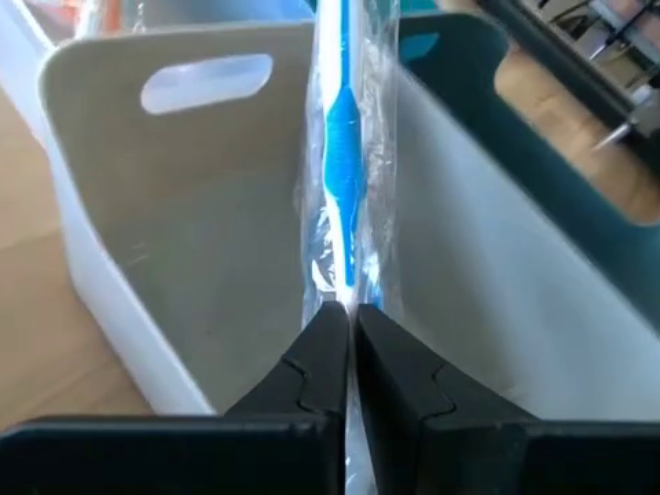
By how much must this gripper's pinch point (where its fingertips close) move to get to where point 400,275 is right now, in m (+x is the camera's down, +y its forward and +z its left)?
(-0.006, 0.109, -0.030)

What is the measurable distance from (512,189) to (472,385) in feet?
0.413

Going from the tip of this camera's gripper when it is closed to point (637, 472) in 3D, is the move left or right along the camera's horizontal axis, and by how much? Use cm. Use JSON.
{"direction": "right", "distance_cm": 2.1}

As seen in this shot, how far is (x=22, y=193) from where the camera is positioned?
0.167 metres

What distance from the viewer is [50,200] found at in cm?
17.0

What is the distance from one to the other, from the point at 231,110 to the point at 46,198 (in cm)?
8.2

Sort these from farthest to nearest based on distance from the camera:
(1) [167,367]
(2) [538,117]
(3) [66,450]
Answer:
(2) [538,117] > (1) [167,367] > (3) [66,450]

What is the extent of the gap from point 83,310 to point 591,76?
24.59 inches

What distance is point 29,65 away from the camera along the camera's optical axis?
18.1 cm

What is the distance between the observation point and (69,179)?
0.345ft

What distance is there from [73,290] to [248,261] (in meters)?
0.069

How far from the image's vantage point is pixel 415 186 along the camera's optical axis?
7.73 inches

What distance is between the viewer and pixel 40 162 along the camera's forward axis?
0.583 ft

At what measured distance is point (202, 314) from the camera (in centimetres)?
17.2

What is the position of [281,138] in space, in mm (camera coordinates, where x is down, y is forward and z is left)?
(-53, 215, 24)

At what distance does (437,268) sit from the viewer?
0.205 metres

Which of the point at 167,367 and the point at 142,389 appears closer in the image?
the point at 167,367

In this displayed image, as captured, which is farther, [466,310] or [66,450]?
[466,310]

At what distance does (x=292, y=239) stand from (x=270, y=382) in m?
0.148

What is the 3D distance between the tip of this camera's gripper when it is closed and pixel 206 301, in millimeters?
85

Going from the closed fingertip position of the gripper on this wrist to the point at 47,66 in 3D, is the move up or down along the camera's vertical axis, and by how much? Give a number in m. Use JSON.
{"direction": "up", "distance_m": 0.064}

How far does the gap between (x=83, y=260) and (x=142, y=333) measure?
0.034 m

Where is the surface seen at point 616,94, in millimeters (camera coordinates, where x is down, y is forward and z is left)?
(-188, 564, -351)

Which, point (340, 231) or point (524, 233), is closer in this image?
point (340, 231)

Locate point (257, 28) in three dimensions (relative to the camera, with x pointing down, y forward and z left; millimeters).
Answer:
(-77, 155, 25)

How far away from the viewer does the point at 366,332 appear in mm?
87

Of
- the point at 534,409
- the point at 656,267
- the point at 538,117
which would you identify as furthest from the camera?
the point at 538,117
